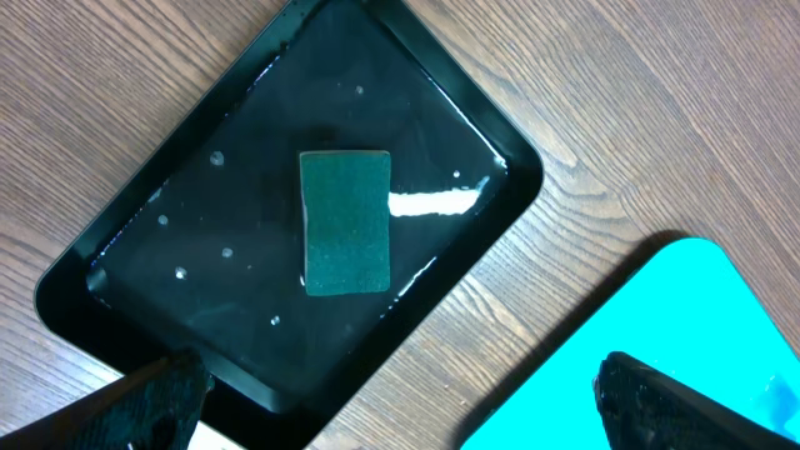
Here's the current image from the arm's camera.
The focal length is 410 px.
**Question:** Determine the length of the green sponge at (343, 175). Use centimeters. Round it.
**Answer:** 9 centimeters

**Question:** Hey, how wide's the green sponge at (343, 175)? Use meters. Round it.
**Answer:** 0.05 meters

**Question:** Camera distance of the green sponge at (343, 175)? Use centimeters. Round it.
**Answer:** 25 centimeters

